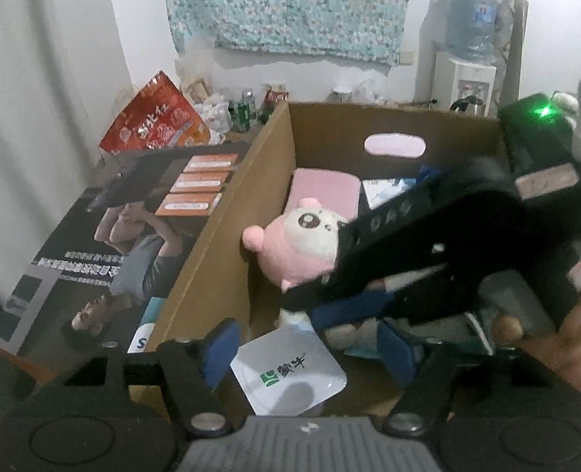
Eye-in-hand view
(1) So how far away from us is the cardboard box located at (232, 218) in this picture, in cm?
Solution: 25.9
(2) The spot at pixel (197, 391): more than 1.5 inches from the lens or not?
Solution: Yes.
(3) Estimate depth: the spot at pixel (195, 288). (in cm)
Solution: 20.6
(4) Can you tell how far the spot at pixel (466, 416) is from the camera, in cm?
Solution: 5.5
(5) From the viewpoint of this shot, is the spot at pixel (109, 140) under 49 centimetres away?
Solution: No.
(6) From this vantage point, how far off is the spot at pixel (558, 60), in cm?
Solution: 132.6
